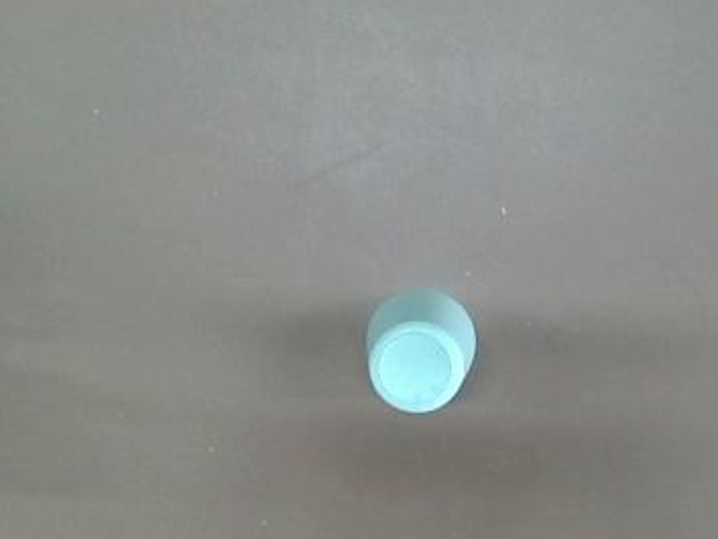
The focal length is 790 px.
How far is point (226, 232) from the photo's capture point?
0.556 meters

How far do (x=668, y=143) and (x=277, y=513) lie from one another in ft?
1.239

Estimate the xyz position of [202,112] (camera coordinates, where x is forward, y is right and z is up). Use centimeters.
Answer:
(54.9, -10.6, 10.6)

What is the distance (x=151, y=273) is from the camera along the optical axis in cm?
56.5

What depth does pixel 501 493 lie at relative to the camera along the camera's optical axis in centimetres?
55.3

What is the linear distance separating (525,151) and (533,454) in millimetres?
212

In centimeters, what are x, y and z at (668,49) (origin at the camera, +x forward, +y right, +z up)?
(50.6, 20.3, 14.5)

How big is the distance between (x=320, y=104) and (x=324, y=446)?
23.9 centimetres

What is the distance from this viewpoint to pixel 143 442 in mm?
580

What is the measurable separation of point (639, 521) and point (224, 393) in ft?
1.018

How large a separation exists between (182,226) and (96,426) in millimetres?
160

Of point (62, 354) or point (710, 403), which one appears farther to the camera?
point (62, 354)

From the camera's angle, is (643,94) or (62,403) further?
(62,403)

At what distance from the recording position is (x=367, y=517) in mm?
566

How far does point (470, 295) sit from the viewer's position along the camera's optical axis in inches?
21.27

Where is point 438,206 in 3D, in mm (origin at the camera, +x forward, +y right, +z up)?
(536, 54, 43)

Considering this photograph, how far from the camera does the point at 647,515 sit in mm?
541

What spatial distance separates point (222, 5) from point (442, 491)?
0.368 m

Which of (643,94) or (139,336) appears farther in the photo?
(139,336)

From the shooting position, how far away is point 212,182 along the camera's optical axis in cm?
55.3

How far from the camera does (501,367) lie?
1.782 ft
